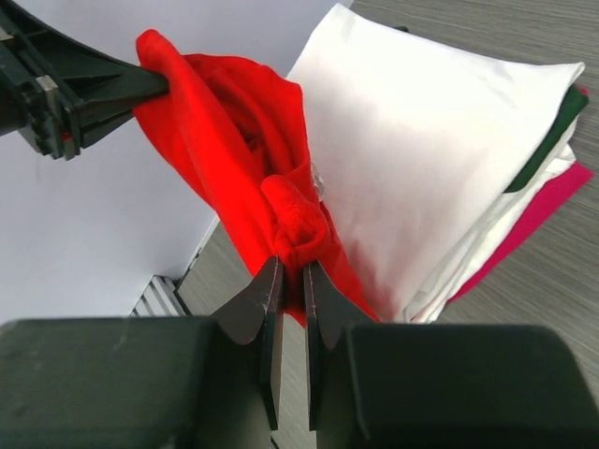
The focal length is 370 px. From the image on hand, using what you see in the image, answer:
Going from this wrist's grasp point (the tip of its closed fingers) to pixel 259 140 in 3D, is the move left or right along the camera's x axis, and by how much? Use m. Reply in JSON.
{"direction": "left", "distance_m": 0.024}

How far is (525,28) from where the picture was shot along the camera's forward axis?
1.111ft

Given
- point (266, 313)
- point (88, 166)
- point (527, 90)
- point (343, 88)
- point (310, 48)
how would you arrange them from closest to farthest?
point (266, 313)
point (527, 90)
point (343, 88)
point (310, 48)
point (88, 166)

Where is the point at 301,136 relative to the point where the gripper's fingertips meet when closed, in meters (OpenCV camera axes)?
(0.003, -0.073, 0.081)

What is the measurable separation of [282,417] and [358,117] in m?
0.333

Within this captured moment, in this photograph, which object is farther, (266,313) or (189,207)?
(189,207)

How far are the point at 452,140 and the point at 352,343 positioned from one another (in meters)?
0.269

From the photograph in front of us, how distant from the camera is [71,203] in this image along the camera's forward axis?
0.464 meters

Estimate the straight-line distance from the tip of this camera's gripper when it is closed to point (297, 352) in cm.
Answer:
29.6

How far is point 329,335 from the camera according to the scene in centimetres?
7.4

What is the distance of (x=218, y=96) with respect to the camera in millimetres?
271

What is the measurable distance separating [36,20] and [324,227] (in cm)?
24.6

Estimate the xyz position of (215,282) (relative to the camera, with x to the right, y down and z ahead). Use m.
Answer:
(-0.121, 0.084, 0.520)

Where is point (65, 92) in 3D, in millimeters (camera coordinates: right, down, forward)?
(-149, -84, 230)

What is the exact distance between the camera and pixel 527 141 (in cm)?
24.7

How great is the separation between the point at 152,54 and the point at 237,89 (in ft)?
0.250

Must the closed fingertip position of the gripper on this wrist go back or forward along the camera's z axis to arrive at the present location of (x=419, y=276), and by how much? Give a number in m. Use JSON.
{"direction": "forward", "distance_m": 0.113}

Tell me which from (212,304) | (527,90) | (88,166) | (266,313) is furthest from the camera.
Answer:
(212,304)

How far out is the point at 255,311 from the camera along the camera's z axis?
0.089 meters

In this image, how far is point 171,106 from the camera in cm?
27.9

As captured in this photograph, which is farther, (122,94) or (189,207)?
(189,207)

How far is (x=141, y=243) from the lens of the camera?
56.7 centimetres

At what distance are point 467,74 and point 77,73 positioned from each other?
28.4 cm

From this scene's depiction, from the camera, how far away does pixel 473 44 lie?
365 millimetres

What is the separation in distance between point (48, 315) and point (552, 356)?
25.76 inches

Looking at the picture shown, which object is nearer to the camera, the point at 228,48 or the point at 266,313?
the point at 266,313

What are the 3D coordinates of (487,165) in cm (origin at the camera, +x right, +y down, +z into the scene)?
(13.1, -4.1, 25.6)
